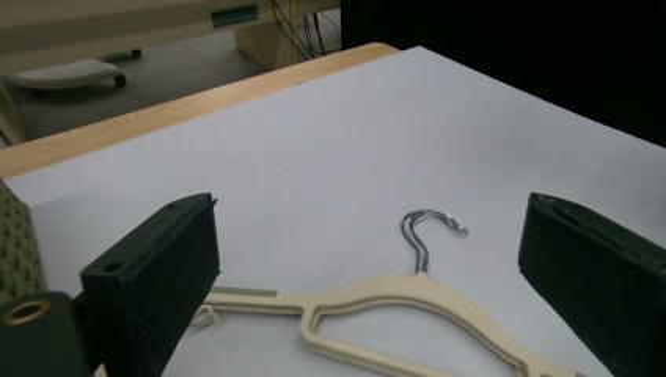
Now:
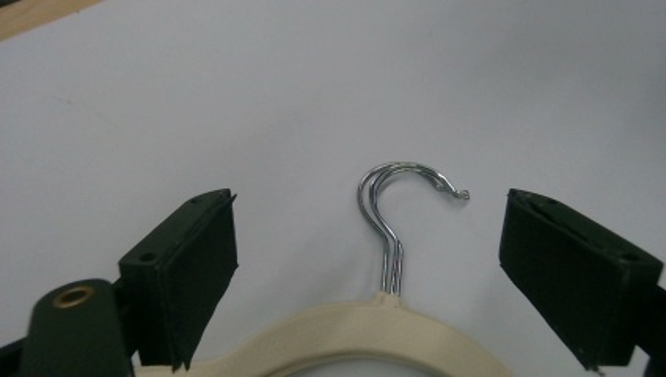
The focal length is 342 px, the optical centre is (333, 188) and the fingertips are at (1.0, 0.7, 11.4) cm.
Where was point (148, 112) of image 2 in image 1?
[272, 168]
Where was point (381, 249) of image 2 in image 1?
[415, 257]
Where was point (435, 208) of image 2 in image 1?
[447, 238]
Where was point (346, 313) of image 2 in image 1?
[396, 282]
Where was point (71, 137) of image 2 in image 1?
[228, 177]
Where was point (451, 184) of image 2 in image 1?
[458, 223]
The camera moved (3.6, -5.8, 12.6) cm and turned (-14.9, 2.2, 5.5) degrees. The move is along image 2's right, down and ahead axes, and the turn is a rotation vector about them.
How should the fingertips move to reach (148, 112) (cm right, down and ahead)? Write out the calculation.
Same point in image 1: (272, 168)
Lens distortion: small
With the camera's turn undone = (272, 168) rotated by (14.9, -2.2, -5.5) degrees = (249, 82)
Shift in x = 249 - 148 = 101 px
Pixels from centre = 249 - 333 = -84 px
Depth = (focal length * move right - pixels from centre * move ahead) / shift = (342 * 3.6 - (-84) * 12.6) / 101 = (1231.2 - (-1058.4)) / 101 = 2289.6 / 101 = 22.7 cm
Right of the camera = (x - centre x) * depth / focal length = (148 - 333) * 22.7 / 342 = -12.3 cm
Down from the camera = (y - centre y) * depth / focal length = (112 - 188) * 22.7 / 342 = -5.0 cm
Offset = (right, down, depth) - fingertips = (-12.3, -5.0, 22.7) - (1.0, 0.7, 11.4) = (-13.3, -5.7, 11.3) cm
Between the fingers? no
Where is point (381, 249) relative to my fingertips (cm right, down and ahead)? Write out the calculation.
Same point in image 1: (415, 257)
Lens distortion: small
With the camera's turn undone = (415, 257) rotated by (14.9, -2.2, -5.5) degrees = (402, 160)
Shift in y = 160 - 249 = -89 px
Pixels from centre = 160 - 188 = -28 px
Depth = (focal length * move down - pixels from centre * move ahead) / shift = (342 * (-5.8) - (-28) * 12.6) / (-89) = (-1983.6 - (-352.8)) / (-89) = -1630.8 / (-89) = 18.3 cm
Right of the camera = (x - centre x) * depth / focal length = (381 - 333) * 18.3 / 342 = 2.6 cm
Down from the camera = (y - centre y) * depth / focal length = (249 - 188) * 18.3 / 342 = 3.3 cm
Offset = (right, down, depth) - fingertips = (2.6, 3.3, 18.3) - (1.0, 0.7, 11.4) = (1.6, 2.6, 6.9) cm
Between the fingers? no
